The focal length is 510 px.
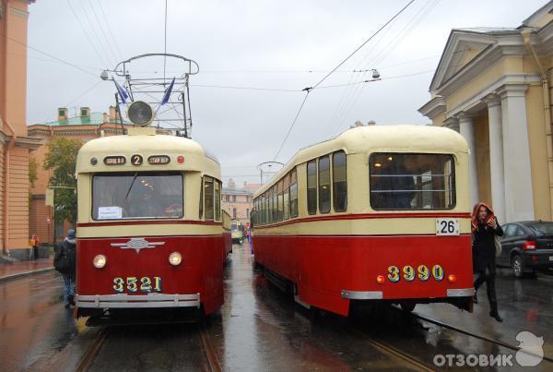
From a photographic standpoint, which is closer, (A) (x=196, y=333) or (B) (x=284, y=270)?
(A) (x=196, y=333)

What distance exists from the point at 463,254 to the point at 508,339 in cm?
129

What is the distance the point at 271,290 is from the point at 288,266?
363 cm

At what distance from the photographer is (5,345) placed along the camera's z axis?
7520 millimetres

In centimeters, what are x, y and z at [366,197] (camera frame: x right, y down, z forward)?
(127, 16, 720)

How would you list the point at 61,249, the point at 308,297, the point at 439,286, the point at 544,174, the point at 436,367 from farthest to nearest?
the point at 544,174, the point at 61,249, the point at 308,297, the point at 439,286, the point at 436,367

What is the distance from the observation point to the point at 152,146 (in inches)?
313

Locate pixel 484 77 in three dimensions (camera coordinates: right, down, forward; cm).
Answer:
(900, -471, 2208)

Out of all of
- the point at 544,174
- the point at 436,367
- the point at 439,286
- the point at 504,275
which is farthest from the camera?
the point at 544,174

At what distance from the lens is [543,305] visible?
9.89 metres

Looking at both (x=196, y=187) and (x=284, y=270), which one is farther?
(x=284, y=270)

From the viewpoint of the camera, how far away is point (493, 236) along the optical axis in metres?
8.23

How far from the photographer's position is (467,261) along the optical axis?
23.8ft

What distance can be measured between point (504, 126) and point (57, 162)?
120ft

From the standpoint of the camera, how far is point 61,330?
864 cm

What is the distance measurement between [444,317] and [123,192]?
19.2ft

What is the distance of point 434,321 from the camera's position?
8.41 m

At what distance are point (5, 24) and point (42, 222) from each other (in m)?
23.8

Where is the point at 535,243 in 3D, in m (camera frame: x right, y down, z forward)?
(6.95, 1.54, 13.71)

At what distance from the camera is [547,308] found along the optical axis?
9.47 meters

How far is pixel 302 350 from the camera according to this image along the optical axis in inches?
268

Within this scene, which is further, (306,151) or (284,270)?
(284,270)

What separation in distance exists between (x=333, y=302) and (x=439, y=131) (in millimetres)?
2972
